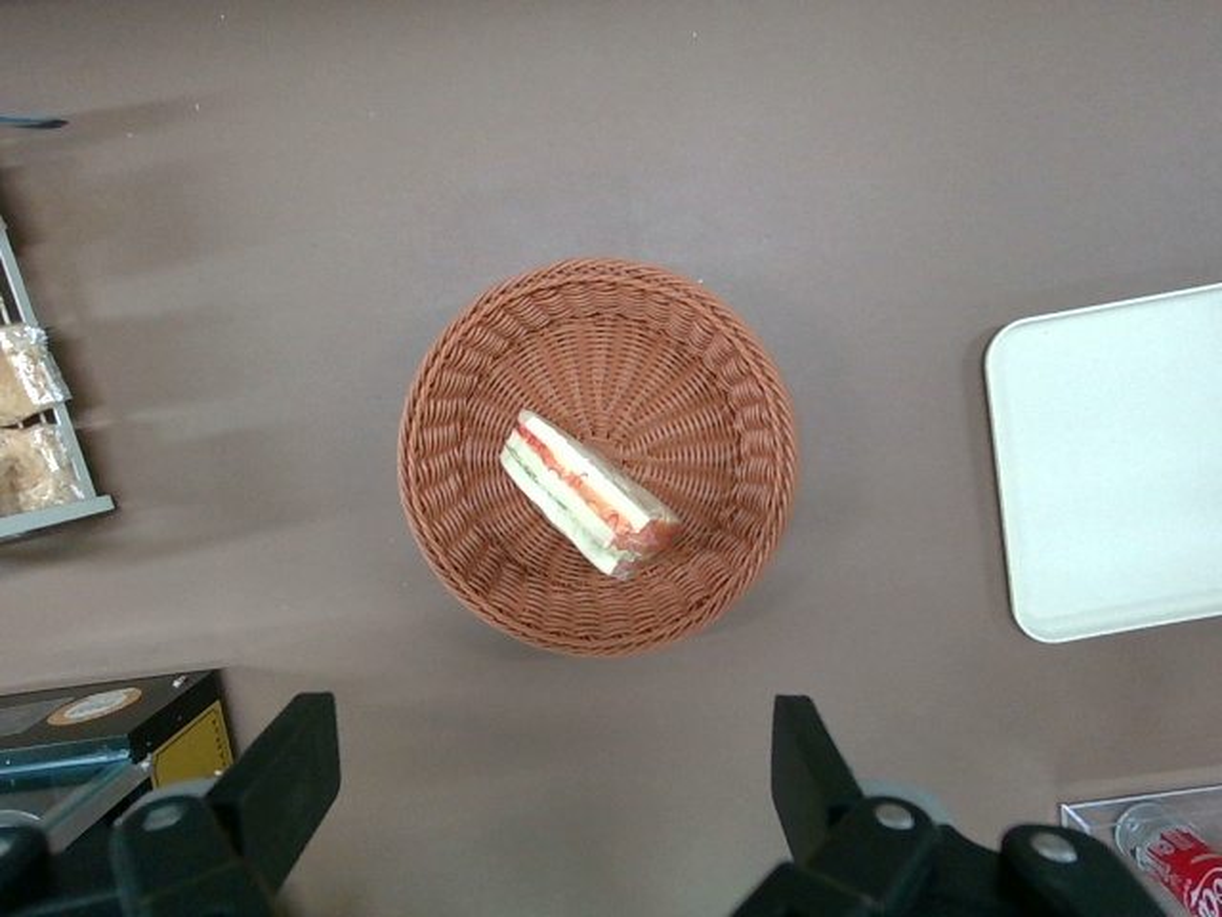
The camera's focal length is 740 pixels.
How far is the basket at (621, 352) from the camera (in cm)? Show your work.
True span ≈ 29.0 cm
Edge pixels: (597, 258), (597, 654)
Span in the image = 654 - 258 = 396 px
Depth = focal length * true span / span in the image = 740 * 29.0 / 396 = 54.2 cm
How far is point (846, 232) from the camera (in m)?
0.57
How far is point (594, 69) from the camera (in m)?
0.56
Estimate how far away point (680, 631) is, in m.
0.56
